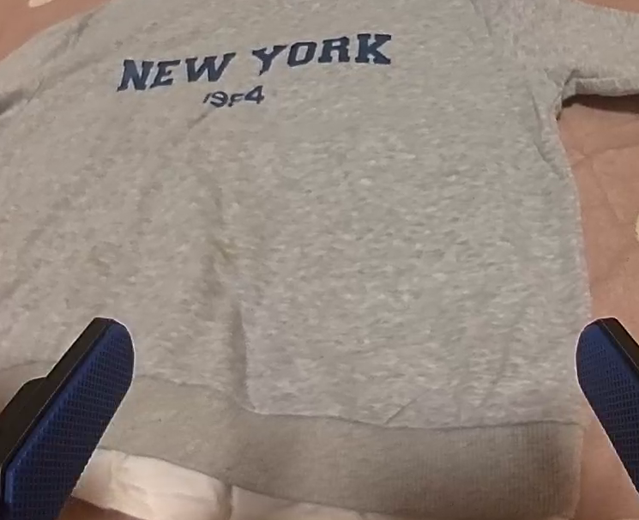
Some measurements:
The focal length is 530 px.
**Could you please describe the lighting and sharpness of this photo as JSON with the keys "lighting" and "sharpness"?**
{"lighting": "dim and warm, indoor-looking", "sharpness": "slightly soft"}

**Of pixel <278, 148> and pixel <304, 22>, which has the smaller depth?**
pixel <278, 148>

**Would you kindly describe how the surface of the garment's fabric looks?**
The fabric has a mottled, heathered look with some soft creases.

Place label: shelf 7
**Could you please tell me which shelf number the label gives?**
Shelf 7

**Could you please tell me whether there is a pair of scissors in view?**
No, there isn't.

**Is it more than 400 mm from the camera to the grey sweatshirt at pixel <276, 202>? Write 1 for yes and 0 for no.**
0

